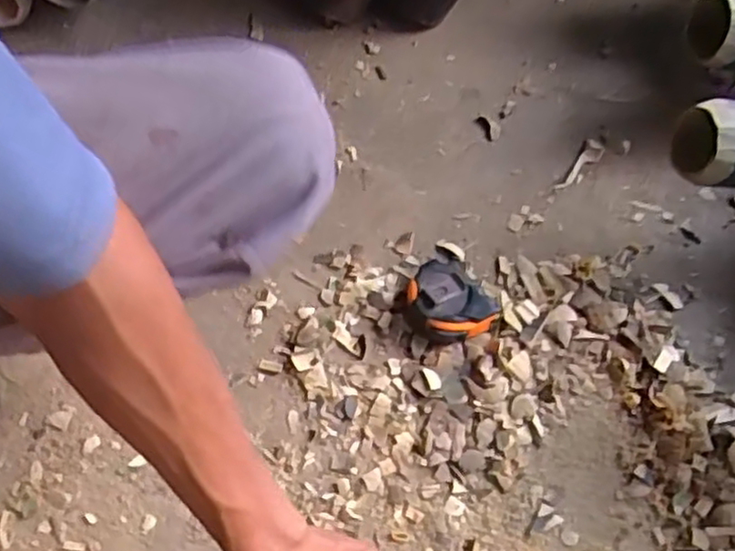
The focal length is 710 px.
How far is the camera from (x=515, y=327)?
591mm

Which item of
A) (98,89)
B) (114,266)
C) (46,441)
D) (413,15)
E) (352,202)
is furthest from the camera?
(413,15)

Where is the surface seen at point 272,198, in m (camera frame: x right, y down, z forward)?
(-0.048, -0.039, 0.360)

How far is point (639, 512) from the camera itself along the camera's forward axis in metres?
0.54

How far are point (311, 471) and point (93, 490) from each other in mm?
162

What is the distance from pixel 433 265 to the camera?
0.58 meters

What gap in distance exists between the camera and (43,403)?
55.0cm

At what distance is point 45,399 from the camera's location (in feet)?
1.81

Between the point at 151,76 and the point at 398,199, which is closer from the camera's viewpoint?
the point at 151,76

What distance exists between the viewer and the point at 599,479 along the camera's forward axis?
554 mm

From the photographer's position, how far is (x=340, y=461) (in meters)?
0.55

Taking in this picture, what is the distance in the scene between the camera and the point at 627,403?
0.57 meters

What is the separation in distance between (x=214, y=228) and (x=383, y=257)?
0.27 metres

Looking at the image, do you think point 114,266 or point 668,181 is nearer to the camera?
point 114,266

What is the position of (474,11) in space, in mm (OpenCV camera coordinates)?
(109, -269, 725)

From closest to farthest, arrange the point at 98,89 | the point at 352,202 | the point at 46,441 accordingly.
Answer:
the point at 98,89
the point at 46,441
the point at 352,202

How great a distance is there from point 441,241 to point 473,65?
0.20 metres

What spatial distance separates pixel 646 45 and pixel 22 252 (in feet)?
2.04

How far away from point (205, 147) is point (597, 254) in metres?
0.40

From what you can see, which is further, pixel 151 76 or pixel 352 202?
pixel 352 202

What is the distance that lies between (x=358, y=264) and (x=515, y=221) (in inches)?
5.70

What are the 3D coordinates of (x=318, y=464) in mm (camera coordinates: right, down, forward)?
(-38, 144, 546)

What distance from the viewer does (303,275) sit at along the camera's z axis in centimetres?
61.0
